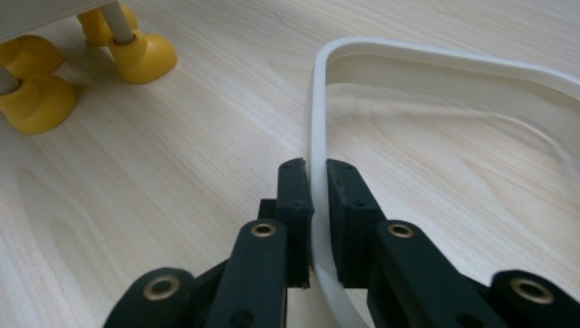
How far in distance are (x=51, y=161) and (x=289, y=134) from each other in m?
0.151

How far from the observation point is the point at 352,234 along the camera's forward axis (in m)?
0.073

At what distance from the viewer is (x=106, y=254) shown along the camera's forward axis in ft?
0.505

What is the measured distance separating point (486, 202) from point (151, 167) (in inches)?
7.97

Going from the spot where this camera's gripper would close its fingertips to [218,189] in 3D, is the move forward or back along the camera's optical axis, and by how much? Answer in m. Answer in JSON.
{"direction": "forward", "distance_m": 0.064}

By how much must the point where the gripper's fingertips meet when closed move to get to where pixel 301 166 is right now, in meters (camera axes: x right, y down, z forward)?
(-0.005, -0.006, -0.013)

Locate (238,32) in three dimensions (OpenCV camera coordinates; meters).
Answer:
(-0.045, -0.117, 0.264)

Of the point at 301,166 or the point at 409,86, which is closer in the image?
the point at 301,166

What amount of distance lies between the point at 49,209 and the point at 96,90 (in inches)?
3.83

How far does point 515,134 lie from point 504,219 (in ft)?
0.231

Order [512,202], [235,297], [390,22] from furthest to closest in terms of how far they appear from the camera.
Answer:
1. [390,22]
2. [512,202]
3. [235,297]

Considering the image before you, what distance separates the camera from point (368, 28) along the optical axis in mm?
270

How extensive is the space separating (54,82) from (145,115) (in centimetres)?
6.4

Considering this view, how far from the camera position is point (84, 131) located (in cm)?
19.9

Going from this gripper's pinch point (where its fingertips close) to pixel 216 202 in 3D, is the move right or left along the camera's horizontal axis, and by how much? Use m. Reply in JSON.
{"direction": "left", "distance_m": 0.051}

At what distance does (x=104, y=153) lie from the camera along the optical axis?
0.621 feet

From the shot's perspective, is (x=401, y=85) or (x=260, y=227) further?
(x=401, y=85)

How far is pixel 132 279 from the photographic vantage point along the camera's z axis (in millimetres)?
147

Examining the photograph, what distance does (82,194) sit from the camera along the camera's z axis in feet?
0.567

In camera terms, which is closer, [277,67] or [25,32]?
[25,32]

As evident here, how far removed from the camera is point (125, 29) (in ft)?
0.658

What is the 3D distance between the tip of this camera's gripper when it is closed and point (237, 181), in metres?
0.078

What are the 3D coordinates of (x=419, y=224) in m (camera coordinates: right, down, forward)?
(0.072, 0.034, 0.164)

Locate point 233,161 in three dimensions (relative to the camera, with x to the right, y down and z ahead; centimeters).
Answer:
(-3.5, -0.1, 18.7)

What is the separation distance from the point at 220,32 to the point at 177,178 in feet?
0.497

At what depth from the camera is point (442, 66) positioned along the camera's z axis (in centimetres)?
17.3

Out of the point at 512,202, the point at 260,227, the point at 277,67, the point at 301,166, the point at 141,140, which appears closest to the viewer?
the point at 260,227
